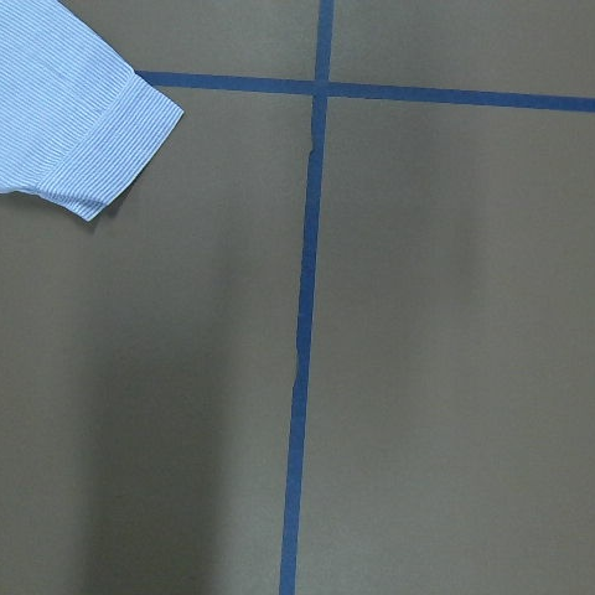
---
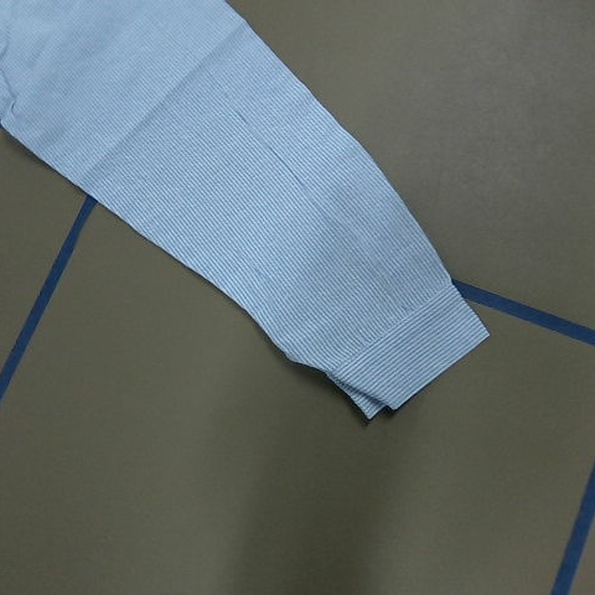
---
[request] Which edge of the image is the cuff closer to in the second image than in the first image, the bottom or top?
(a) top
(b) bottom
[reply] (b)
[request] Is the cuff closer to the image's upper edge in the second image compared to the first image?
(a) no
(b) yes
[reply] (a)
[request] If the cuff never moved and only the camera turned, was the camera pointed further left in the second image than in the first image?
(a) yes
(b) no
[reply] (a)
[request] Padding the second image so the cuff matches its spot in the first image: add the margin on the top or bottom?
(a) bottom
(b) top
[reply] (a)
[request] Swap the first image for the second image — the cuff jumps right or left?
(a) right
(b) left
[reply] (a)
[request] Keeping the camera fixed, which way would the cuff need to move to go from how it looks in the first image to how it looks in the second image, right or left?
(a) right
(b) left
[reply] (a)
